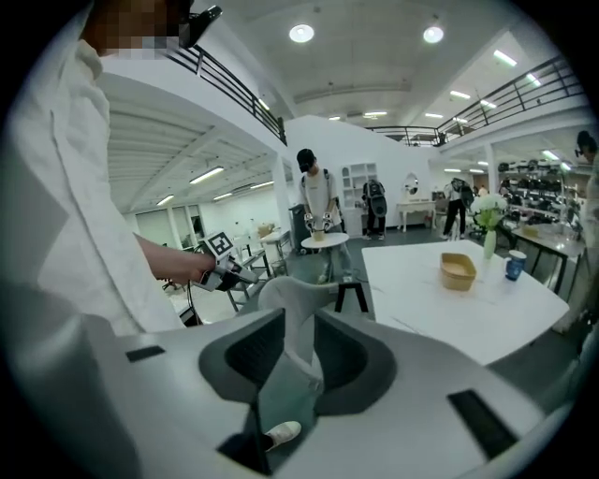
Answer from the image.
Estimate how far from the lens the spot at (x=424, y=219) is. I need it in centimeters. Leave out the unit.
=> 331.3
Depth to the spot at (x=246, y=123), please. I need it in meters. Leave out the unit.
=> 1.825
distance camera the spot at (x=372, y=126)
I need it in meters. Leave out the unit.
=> 3.898
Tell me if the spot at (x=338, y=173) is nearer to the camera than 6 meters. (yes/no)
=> yes
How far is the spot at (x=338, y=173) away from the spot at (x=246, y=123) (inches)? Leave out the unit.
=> 99.2
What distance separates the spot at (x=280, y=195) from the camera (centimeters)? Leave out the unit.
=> 323.1
